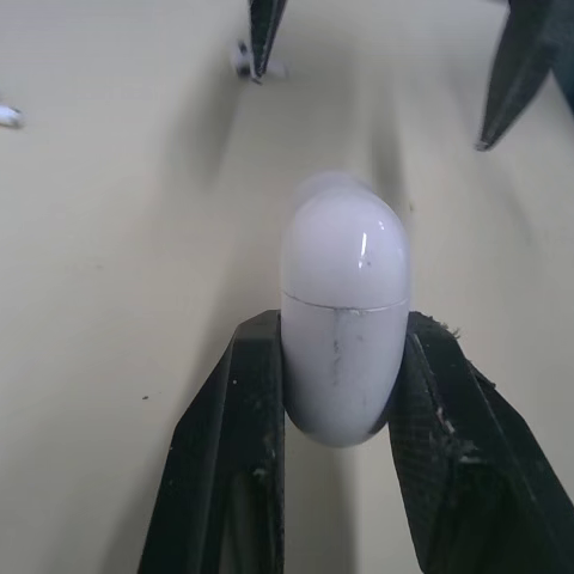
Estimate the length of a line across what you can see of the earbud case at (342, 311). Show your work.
True size ≈ 2.0 cm
Edge pixels: (281, 311), (408, 311)
Apparent size = 408 − 281 = 127 px
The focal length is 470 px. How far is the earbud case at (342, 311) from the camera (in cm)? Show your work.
Depth = focal length × true size / apparent size = 470 × 2.0 / 127 = 7.4 cm
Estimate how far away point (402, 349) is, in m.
0.07
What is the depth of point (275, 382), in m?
0.07
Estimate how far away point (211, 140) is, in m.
0.20
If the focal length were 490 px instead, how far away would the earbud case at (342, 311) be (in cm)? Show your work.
Depth = focal length × true size / apparent size = 490 × 2.0 / 127 = 7.7 cm
